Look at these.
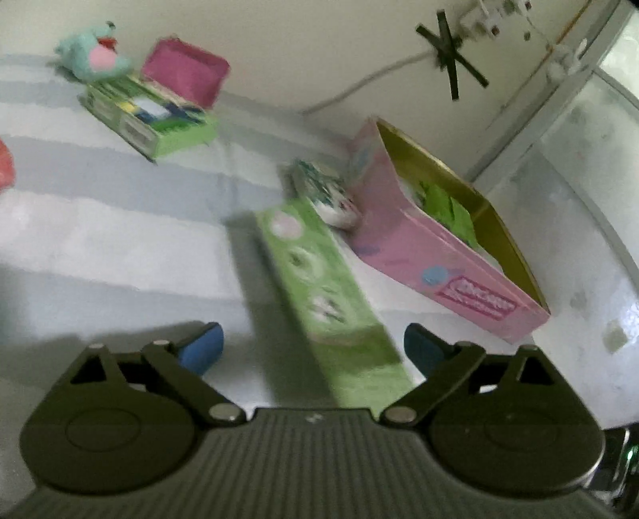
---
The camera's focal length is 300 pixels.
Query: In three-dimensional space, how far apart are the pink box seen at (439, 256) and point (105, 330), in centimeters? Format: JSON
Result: {"value_cm": 24.6}
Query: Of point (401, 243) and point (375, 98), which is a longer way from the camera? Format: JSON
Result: {"value": "point (375, 98)"}
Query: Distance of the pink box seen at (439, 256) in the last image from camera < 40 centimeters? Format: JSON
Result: {"value": true}
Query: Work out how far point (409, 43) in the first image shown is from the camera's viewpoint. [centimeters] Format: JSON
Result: {"value_cm": 37.6}
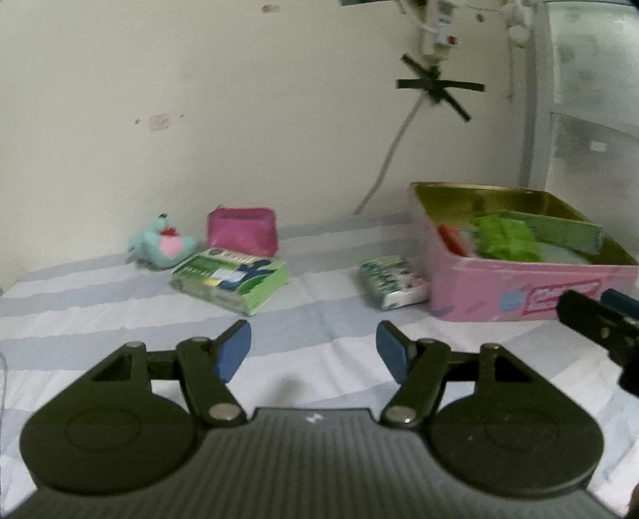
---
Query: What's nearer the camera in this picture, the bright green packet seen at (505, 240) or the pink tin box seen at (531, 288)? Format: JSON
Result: {"value": "pink tin box"}
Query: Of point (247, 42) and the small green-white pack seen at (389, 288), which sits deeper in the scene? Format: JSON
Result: {"value": "point (247, 42)"}
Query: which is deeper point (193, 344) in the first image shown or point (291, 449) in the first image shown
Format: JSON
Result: {"value": "point (193, 344) in the first image shown"}
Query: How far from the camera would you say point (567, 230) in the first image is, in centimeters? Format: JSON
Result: {"value_cm": 42.6}
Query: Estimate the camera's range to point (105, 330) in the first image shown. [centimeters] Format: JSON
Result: {"value_cm": 11.2}
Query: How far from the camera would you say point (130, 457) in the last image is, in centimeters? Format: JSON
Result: {"value_cm": 4.2}
